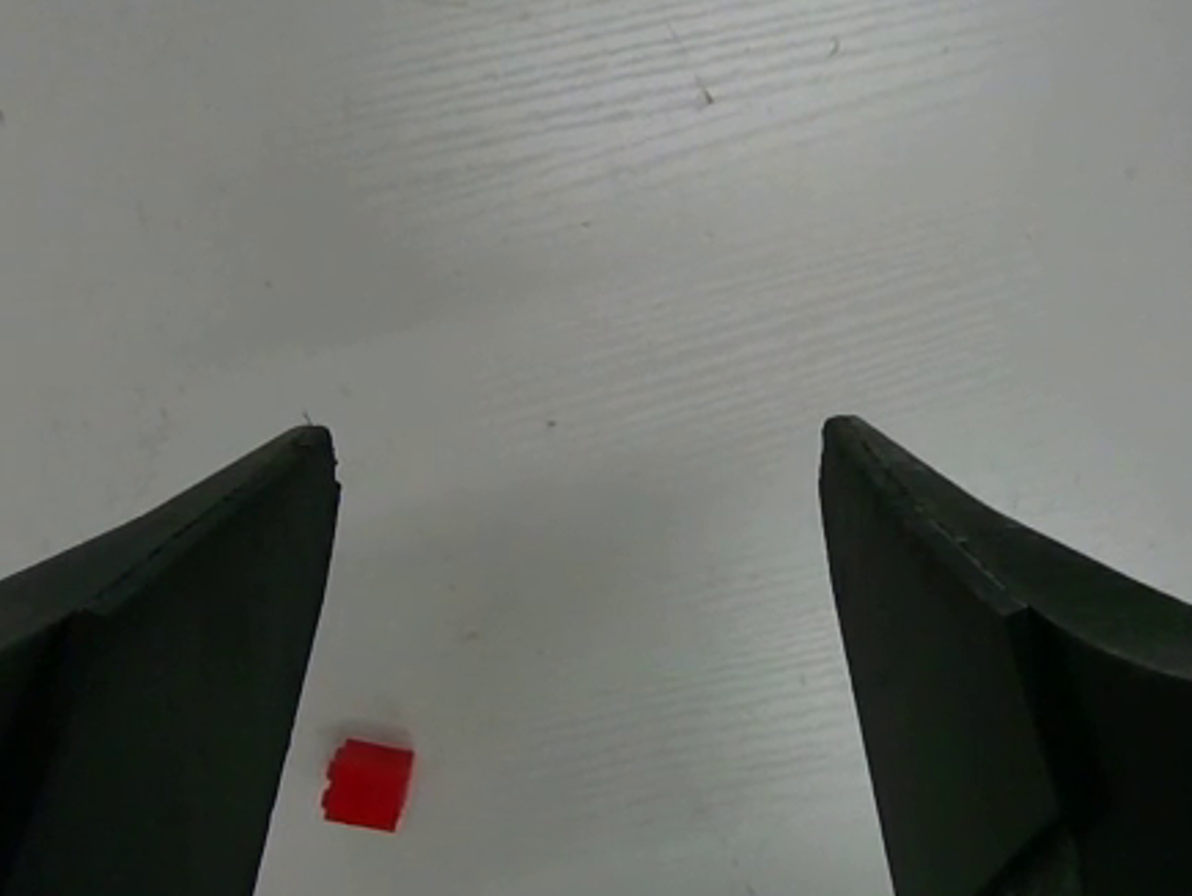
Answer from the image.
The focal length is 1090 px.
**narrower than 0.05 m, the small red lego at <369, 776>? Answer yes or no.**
yes

